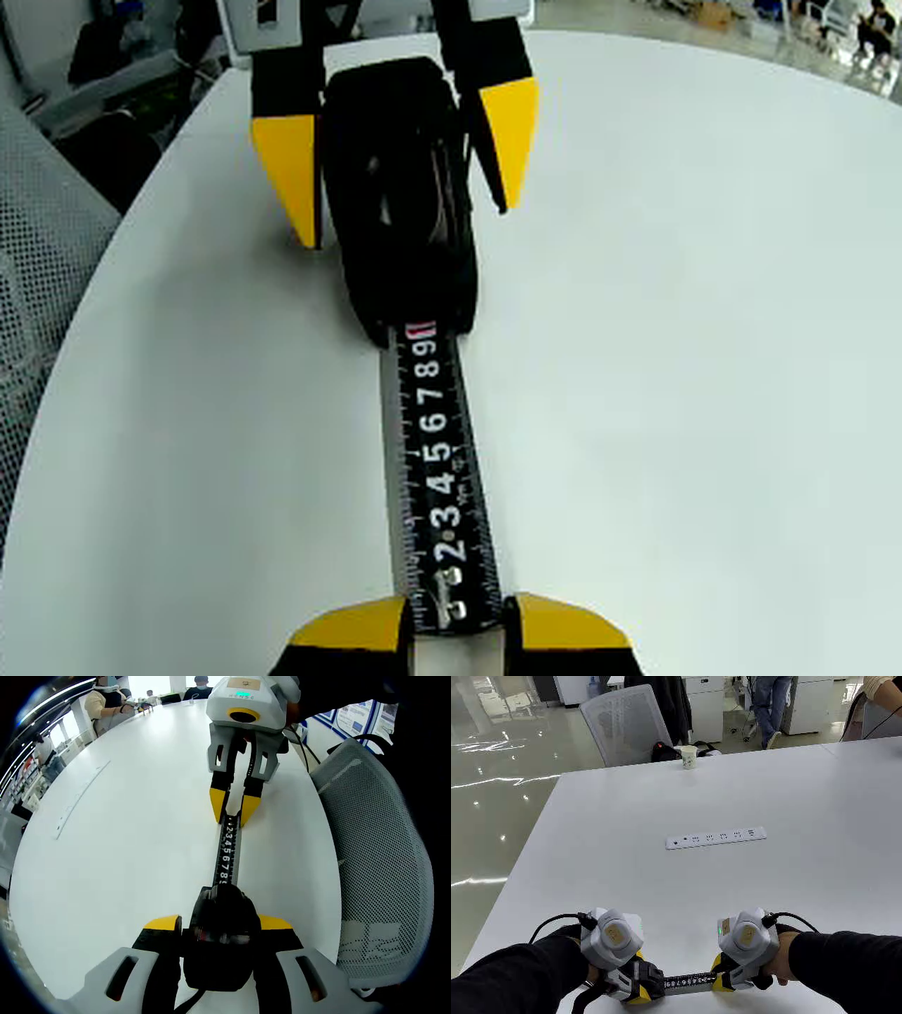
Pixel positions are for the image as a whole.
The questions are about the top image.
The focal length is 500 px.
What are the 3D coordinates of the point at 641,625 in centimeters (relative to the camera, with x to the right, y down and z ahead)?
(5.4, 8.2, 11.7)

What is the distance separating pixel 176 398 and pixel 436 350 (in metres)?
0.104

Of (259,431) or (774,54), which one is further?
(774,54)

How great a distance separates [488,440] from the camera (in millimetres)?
158

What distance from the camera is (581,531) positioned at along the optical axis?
137 millimetres

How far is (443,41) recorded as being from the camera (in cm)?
15.1

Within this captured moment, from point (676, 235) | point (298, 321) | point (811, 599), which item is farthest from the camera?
point (676, 235)

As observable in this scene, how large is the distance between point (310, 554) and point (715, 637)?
0.410 feet

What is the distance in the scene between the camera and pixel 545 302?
0.196 meters

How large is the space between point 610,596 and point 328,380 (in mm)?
119

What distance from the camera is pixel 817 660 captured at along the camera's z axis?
10.0cm

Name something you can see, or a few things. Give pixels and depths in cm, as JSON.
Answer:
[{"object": "blade", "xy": [436, 496], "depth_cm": 13.2}, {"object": "case", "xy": [397, 206], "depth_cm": 15.6}]

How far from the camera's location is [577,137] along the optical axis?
0.287 metres

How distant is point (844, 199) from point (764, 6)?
4.994 m

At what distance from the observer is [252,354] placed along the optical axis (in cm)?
18.3

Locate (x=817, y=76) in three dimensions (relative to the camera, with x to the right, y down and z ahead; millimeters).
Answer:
(505, -373, 480)

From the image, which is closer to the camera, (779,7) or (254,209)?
(254,209)

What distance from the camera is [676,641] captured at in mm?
113
